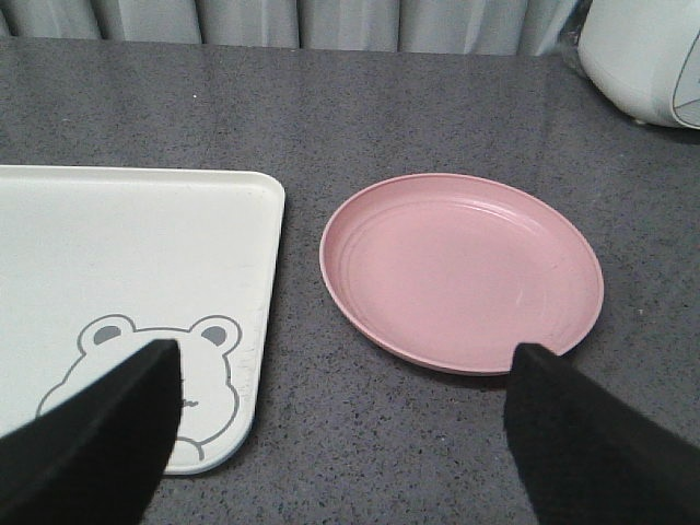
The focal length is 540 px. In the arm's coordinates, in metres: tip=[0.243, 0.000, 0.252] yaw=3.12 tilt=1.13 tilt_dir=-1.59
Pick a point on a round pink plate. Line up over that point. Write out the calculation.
Round pink plate: at (453, 268)
Spot straight below the gripper: below the image
Offset right in the image ≈ 0.082 m
Offset up in the image ≈ 0.212 m
Image right, in the arm's axes = (cos(yaw), sin(yaw)) = (cos(3.12), sin(3.12)) = (-1.000, 0.022)
Image up, in the arm's axes = (-sin(yaw), cos(yaw)) = (-0.022, -1.000)
Move = offset right × image right + offset up × image up = 0.082 × (-1.000, 0.022) + 0.212 × (-0.022, -1.000) = (-0.087, -0.210) m
Goal = tip + move = (0.243, 0.000) + (-0.087, -0.210) = (0.156, -0.210) m
Distance to move = √((-0.087)² + (-0.210)²) = 0.227 m
Lined up before moving (within 0.02 m)? 0.227 ≥ 0.02, so no
